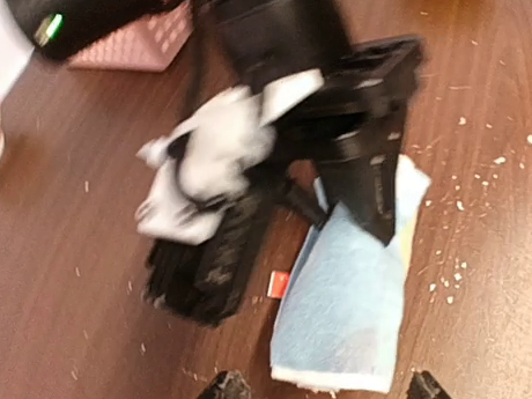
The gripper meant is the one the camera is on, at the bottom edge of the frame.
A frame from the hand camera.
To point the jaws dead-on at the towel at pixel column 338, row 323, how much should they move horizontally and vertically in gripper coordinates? 0.7cm to the right / 4.1cm down.
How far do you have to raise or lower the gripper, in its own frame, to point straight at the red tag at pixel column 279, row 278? 6.2cm down.
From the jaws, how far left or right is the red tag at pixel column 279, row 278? 2.7cm to the left.
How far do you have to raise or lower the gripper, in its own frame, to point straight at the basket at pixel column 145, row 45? 7.8cm up.
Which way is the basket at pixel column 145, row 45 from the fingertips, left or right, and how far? 16.3cm to the left.
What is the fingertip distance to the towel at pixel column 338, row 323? 8.2cm.
